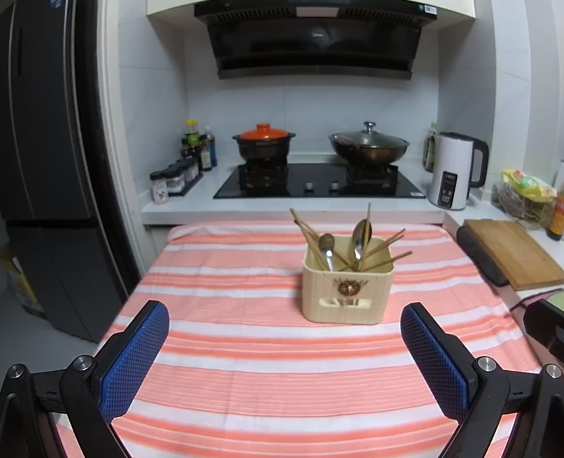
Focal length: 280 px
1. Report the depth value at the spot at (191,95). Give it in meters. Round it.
~1.22m
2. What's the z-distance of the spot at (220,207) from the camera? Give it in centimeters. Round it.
~87cm
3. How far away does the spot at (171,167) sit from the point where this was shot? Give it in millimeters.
~1000mm
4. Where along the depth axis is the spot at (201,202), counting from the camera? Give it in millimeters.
~914mm
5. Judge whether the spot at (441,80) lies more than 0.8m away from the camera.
Yes
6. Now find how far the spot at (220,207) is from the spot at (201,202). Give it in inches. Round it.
~4in
